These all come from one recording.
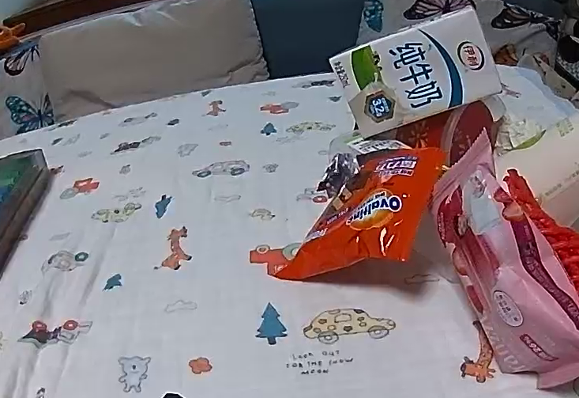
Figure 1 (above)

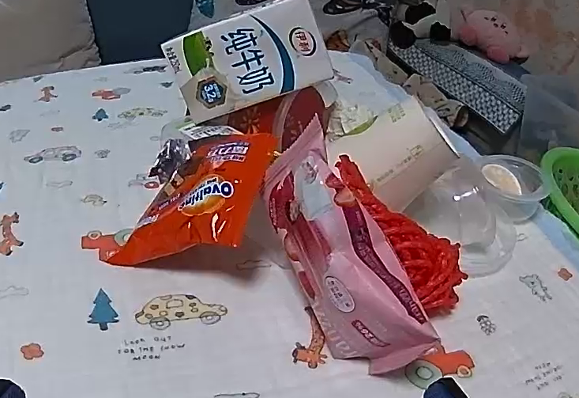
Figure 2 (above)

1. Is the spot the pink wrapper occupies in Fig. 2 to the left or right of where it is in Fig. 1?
left
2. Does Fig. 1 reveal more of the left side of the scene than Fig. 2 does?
yes
